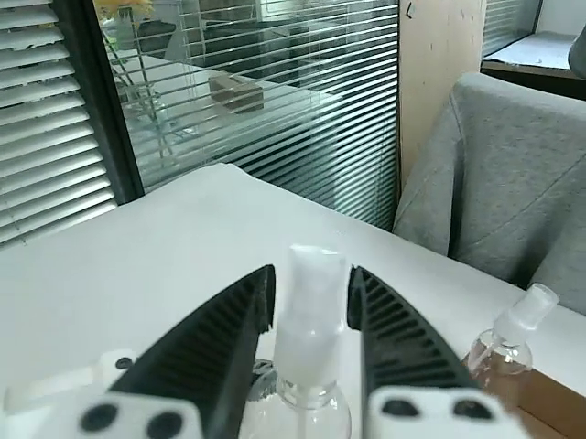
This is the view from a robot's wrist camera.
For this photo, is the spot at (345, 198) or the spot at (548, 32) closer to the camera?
the spot at (345, 198)
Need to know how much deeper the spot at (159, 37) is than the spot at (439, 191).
15.4 centimetres
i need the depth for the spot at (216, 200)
67.1 centimetres
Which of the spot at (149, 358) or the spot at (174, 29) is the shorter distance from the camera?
the spot at (149, 358)
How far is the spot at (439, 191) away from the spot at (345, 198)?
74.5 centimetres
